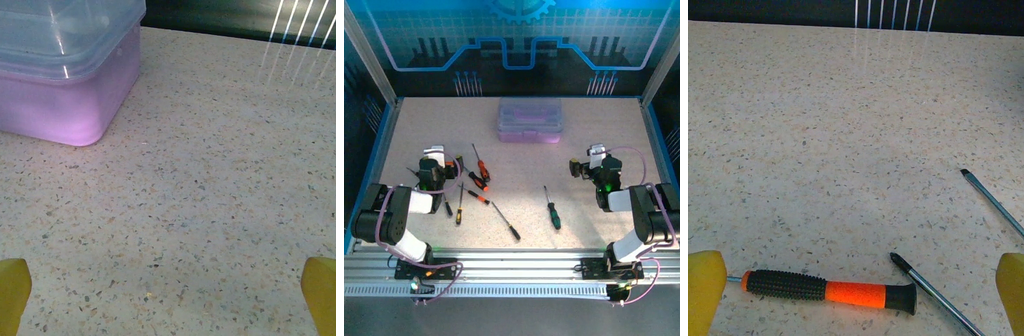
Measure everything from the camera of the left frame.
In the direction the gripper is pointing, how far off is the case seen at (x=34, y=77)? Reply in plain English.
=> Estimated 116 millimeters.
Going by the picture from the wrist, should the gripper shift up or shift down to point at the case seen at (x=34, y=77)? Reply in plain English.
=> Shift up, then it points at the case seen at (x=34, y=77).
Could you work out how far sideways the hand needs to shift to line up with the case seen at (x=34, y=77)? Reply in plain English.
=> Probably 84 millimeters to the left.
